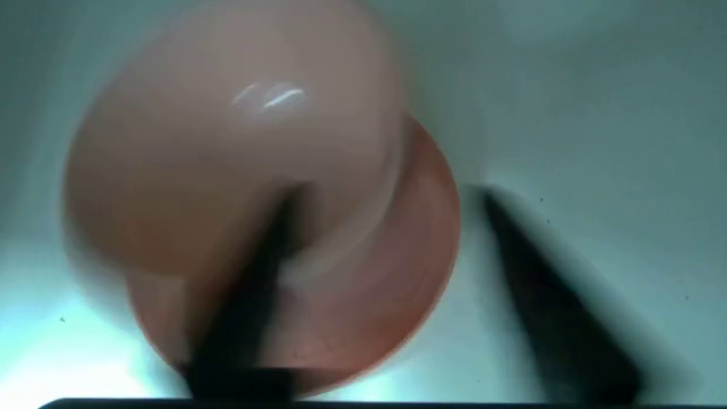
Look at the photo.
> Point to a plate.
(420, 250)
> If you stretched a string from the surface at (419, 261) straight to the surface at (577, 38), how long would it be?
They're about 7.1 inches apart.
